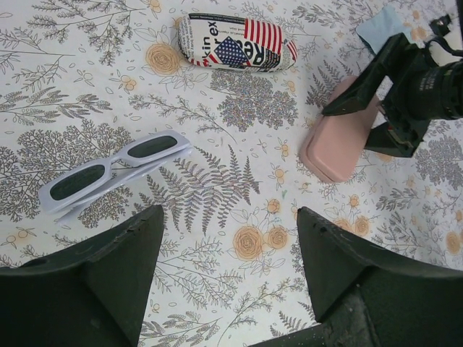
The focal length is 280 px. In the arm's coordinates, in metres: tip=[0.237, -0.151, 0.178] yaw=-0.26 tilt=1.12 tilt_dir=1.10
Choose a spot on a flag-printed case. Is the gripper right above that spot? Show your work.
Flag-printed case: pixel (235, 43)
Where the gripper would land: (165, 223)
Offset right in the image ≈ 0.057 m
Offset up in the image ≈ 0.205 m
Image right, in the arm's axes = (cos(yaw), sin(yaw)) = (cos(-0.26), sin(-0.26)) = (0.966, -0.257)
Image up, in the arm's axes = (-sin(yaw), cos(yaw)) = (0.257, 0.966)
Move = offset right · image right + offset up · image up = 0.057 · (0.966, -0.257) + 0.205 · (0.257, 0.966) = (0.108, 0.183) m
New position = tip + move = (0.237, -0.151) + (0.108, 0.183) = (0.345, 0.032) m
Length of the move = √(0.108² + 0.183²) = 0.212 m
Lined up (within 0.02 m)? 0.212 ≥ 0.02, so no
